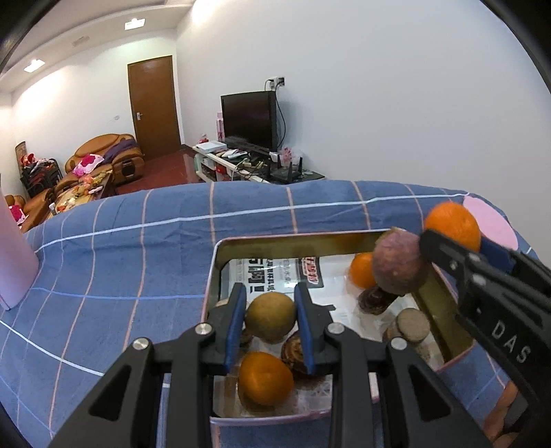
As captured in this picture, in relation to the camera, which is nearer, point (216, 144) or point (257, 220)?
point (257, 220)

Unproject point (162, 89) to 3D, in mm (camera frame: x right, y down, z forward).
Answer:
(-2046, -2790, 2932)

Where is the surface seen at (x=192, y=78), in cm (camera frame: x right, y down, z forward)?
(-117.6, -241.3, 241.4)

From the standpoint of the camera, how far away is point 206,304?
0.440 feet

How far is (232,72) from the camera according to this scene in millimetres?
1616

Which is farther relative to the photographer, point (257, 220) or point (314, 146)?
point (314, 146)

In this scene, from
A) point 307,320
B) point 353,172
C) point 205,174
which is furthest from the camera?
point 205,174

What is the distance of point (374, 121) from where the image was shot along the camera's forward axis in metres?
0.86

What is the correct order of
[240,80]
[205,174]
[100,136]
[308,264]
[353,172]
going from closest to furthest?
[308,264] → [353,172] → [240,80] → [205,174] → [100,136]

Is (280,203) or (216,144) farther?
(216,144)

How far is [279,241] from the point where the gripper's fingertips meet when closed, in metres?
0.07

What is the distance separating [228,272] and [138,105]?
4.30 metres

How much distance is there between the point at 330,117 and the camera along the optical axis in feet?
3.50

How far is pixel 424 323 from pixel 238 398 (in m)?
0.15

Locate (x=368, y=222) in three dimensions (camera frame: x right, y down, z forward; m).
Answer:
(0.118, -0.016, 0.231)

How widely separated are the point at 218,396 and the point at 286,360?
5.8cm

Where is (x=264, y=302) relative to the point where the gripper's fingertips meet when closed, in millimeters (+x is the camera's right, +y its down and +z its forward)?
(-2, -1, -28)

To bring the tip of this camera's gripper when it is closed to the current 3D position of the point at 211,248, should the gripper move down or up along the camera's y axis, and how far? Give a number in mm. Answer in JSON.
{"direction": "up", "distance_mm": 21}

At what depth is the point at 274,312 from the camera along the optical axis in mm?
99

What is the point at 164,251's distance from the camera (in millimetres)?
217

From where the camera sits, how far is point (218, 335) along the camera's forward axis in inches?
3.02

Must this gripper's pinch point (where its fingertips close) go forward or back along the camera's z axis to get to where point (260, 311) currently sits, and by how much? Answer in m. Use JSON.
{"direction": "back", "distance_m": 0.031}

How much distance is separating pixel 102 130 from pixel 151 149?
1131 millimetres

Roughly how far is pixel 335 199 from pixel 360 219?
3.8cm

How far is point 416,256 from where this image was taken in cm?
11.6

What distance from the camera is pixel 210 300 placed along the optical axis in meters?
0.15

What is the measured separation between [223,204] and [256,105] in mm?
1411
